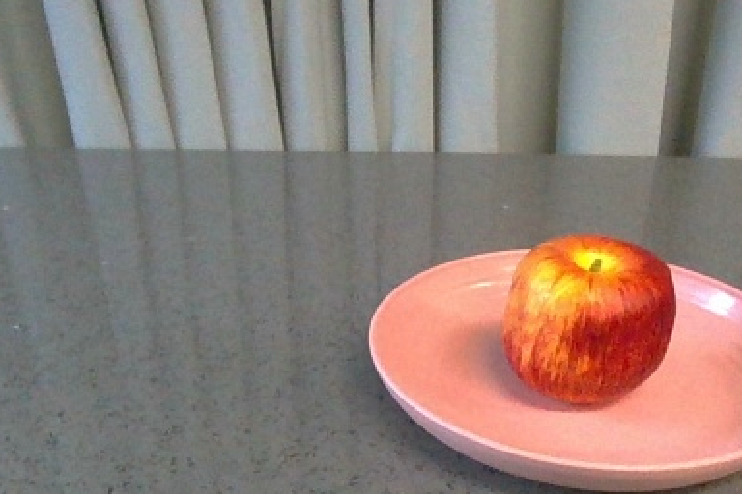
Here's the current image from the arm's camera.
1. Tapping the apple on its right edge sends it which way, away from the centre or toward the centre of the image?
Toward the centre
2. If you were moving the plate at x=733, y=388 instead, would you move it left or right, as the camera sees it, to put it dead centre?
Left
